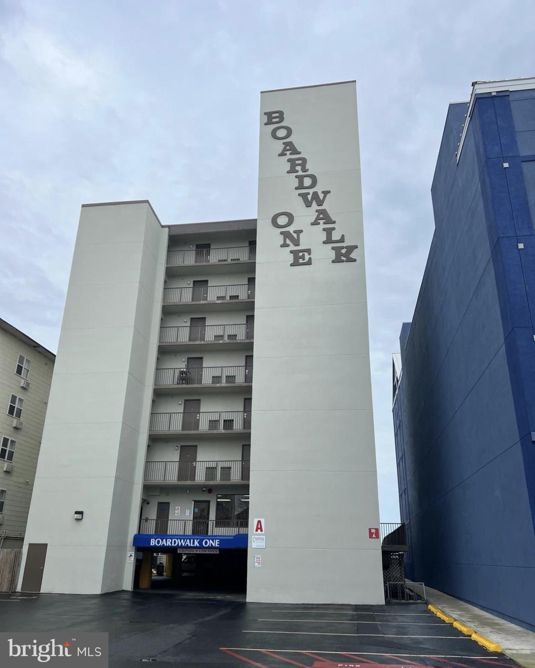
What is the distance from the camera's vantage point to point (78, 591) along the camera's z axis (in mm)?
22094

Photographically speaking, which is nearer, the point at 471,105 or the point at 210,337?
the point at 471,105

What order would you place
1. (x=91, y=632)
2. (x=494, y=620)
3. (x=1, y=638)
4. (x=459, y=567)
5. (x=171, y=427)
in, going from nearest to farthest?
(x=1, y=638)
(x=91, y=632)
(x=494, y=620)
(x=459, y=567)
(x=171, y=427)

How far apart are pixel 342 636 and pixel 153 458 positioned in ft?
54.1

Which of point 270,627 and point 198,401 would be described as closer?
point 270,627

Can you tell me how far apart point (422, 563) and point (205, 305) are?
21.8 metres

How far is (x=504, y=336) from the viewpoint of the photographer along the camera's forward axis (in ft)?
50.4

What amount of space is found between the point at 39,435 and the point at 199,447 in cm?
1140

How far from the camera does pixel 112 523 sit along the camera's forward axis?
23156 mm

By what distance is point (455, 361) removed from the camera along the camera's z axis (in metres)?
22.6

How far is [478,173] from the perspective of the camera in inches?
707

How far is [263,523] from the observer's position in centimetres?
2144

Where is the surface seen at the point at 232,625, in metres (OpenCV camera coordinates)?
(-0.95, 7.80, 14.09)

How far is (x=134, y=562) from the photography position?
79.7ft

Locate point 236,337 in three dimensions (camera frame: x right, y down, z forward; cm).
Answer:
(-171, 17, 2869)

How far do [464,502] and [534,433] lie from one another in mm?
8870

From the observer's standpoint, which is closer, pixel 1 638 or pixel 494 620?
pixel 1 638

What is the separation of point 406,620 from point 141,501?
1445 cm

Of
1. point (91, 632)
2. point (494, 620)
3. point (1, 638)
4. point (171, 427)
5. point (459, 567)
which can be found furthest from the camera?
point (171, 427)

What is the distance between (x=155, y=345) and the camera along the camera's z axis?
92.3ft

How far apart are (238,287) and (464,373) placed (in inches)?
536

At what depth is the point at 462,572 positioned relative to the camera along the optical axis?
2181 centimetres

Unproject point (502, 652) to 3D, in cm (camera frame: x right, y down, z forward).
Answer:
(478, 647, 1070)
